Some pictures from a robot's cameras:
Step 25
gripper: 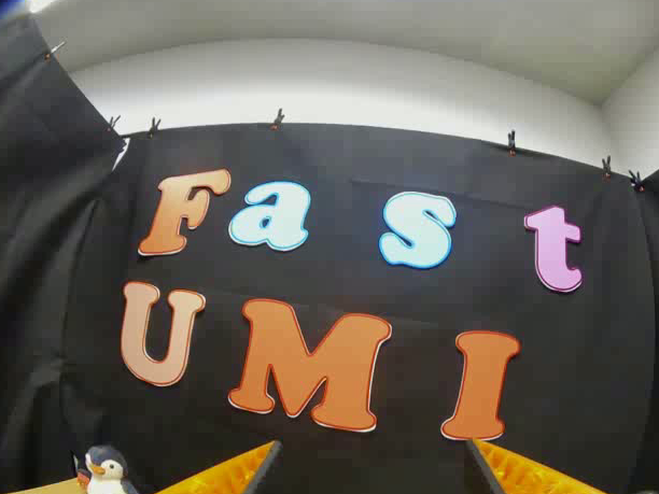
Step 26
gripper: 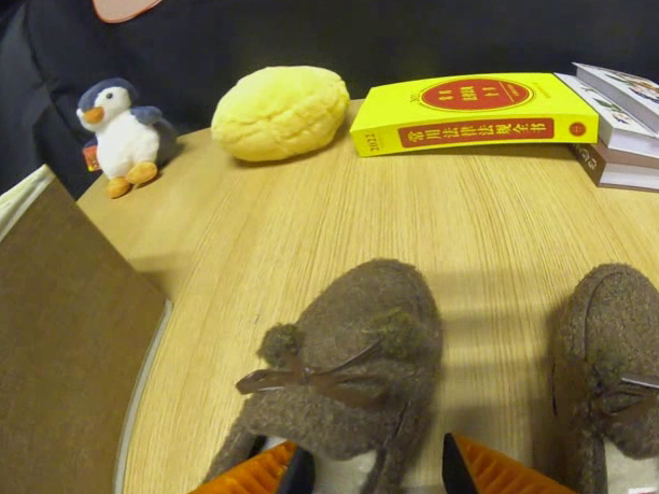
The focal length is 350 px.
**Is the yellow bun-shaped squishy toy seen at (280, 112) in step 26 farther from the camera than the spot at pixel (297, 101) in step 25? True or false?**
False

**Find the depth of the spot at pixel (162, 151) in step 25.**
4.5 ft

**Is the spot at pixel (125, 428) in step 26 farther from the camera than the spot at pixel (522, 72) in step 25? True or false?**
False

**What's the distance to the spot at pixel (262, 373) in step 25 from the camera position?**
2.7 ft

